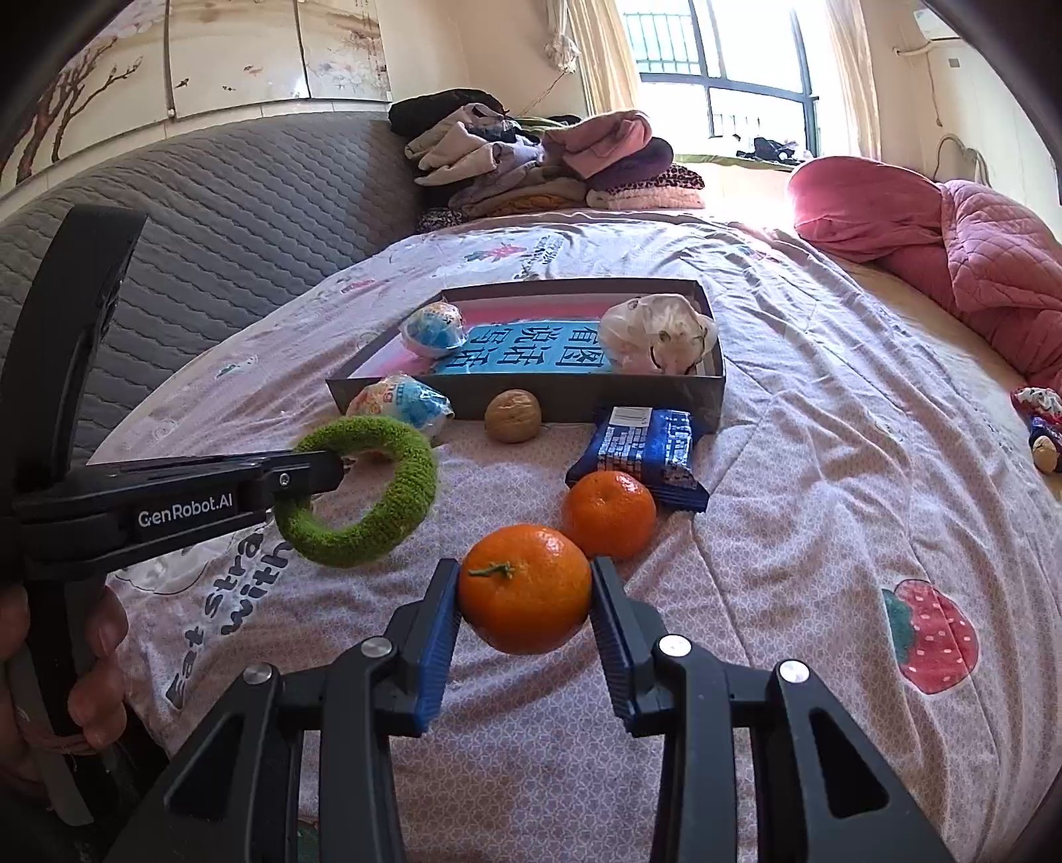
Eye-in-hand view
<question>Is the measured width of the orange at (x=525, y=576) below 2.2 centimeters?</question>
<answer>No</answer>
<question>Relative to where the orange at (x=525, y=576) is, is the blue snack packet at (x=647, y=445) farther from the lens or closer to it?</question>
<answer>farther</answer>
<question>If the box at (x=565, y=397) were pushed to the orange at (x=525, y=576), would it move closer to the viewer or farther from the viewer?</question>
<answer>closer</answer>
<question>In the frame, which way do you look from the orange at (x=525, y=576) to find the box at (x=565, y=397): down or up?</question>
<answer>up</answer>
